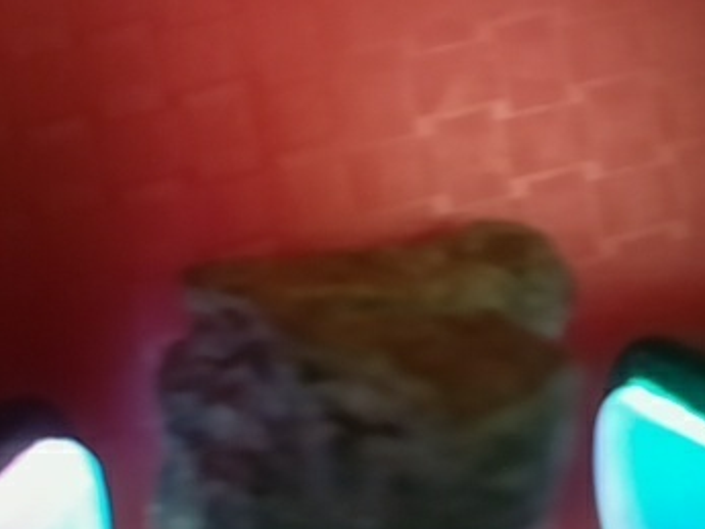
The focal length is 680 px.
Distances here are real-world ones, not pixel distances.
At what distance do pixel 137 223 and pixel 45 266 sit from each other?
0.013 meters

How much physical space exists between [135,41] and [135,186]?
19mm

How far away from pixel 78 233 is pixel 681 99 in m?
0.083

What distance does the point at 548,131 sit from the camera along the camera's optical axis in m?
0.088

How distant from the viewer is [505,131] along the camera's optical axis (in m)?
0.088

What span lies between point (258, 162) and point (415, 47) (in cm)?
2.5

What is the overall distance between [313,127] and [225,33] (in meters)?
0.017

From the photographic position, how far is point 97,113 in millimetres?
85

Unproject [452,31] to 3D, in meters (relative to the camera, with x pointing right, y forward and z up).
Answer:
(0.013, 0.086, 0.030)

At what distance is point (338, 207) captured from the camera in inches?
3.47

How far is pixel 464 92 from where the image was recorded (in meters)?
0.087

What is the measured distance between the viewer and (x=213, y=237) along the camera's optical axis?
0.088m

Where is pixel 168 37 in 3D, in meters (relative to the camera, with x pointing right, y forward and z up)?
(-0.024, 0.085, 0.029)

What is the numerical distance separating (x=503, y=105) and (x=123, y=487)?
2.81 inches

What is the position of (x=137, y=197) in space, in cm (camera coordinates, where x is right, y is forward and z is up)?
(-2.8, 8.7, 0.9)

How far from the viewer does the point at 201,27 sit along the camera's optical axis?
85 mm

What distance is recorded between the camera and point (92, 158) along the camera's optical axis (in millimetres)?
86

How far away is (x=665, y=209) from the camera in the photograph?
9.0 centimetres
